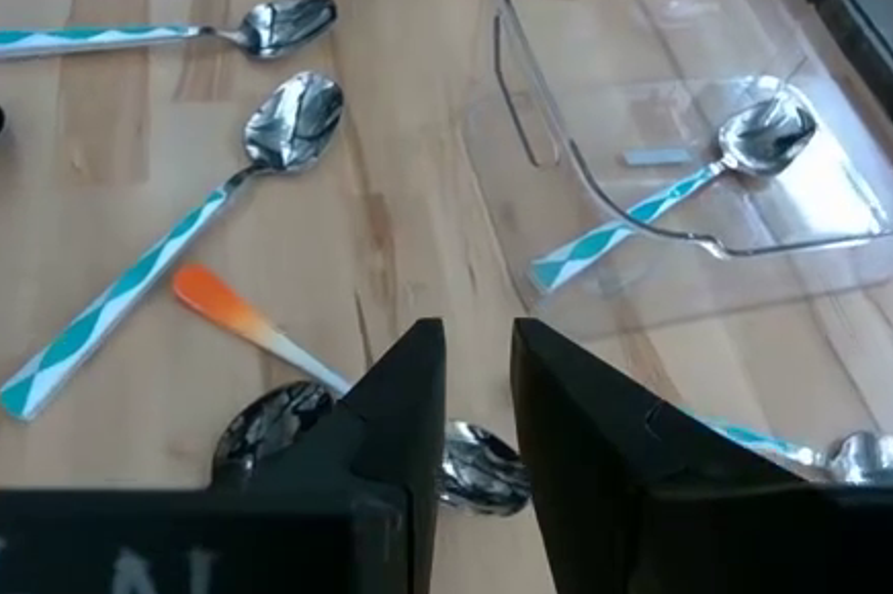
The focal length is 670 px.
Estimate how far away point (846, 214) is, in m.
0.38
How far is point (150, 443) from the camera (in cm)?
25.3
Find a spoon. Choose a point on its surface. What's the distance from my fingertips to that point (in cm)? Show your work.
Where the fingertips would meet: at (492, 352), depth ≈ 10.9 cm
Spoon: at (293, 121), depth ≈ 31.9 cm
Forward = object depth − fingertip depth = 31.9 − 10.9 = 21.0 cm
Right of the fingertips ≈ -7.5 cm
Down from the fingertips ≈ -7.4 cm
Distance = √(forward² + right² + down²) = √(21.0² + (-7.5)² + (-7.4)²) = 23.5 cm
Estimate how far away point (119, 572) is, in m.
0.03
